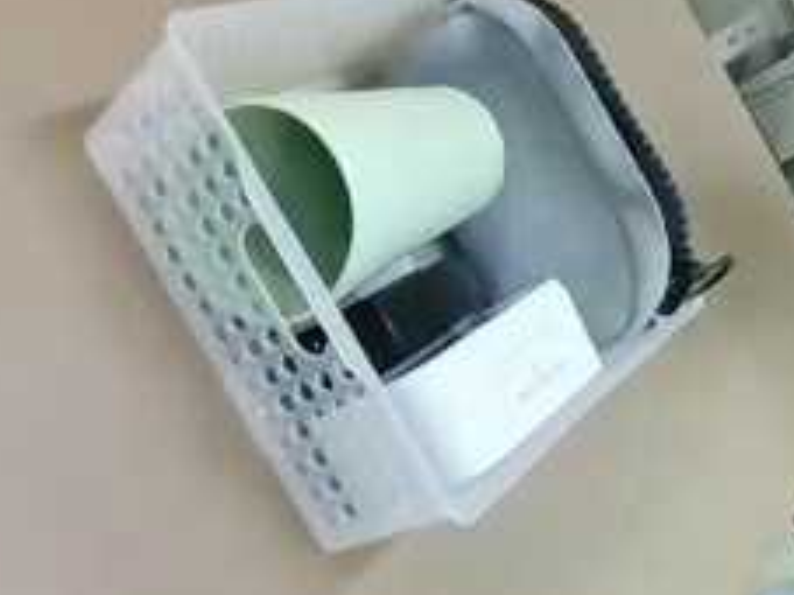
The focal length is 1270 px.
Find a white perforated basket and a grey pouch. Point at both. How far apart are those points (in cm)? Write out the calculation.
White perforated basket: pixel (330, 428), depth: about 46.7 cm
Grey pouch: pixel (585, 211), depth: about 60.9 cm
Gap in the image plane: about 14.9 cm
Depth gap = 60.9 - 46.7 = 14.2 cm
Total distance = sqrt(gap in the image plane^2 + depth gap^2) = sqrt(14.9^2 + 14.2^2) = 20.6 cm
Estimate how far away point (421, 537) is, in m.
0.544
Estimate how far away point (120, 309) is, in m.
0.459
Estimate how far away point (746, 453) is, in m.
0.820
